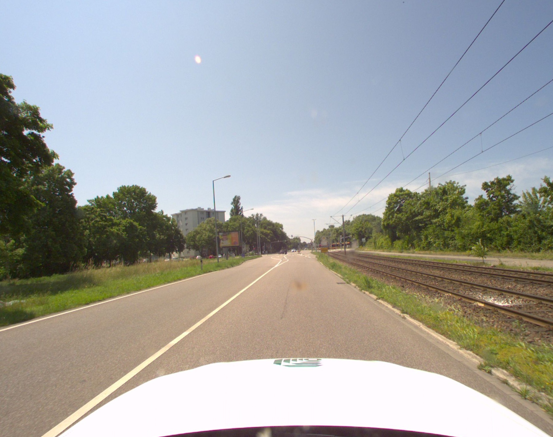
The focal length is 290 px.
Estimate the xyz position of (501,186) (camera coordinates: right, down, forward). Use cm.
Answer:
(2086, -287, 2638)

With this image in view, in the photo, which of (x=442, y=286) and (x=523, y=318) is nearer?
(x=523, y=318)

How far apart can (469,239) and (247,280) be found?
86.6 ft

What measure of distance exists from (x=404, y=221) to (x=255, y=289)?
3912 cm

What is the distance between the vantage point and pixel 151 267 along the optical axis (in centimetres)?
2334

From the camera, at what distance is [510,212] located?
2558 cm

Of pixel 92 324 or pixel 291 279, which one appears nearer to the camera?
pixel 92 324

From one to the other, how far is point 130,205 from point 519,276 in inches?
3314

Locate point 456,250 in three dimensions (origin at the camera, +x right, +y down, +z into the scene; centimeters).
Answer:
(2111, 375, 3295)

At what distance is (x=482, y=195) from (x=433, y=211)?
33.9 ft

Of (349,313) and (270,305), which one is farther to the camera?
(270,305)

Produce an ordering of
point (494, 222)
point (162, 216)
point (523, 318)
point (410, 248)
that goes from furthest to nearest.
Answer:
1. point (162, 216)
2. point (410, 248)
3. point (494, 222)
4. point (523, 318)

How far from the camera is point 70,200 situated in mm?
40862

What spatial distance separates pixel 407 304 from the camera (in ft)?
22.9

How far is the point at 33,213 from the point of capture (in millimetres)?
19028

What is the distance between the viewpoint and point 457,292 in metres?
7.73

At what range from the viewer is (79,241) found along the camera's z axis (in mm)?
40282

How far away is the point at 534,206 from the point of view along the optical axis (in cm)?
2123

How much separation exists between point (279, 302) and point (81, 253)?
41906 millimetres

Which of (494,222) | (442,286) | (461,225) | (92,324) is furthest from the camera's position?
(461,225)

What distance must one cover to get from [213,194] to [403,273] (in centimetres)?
1924

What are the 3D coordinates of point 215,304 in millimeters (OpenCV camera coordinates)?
(-1727, 2468, 8406)

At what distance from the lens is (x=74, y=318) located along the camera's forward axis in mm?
7527
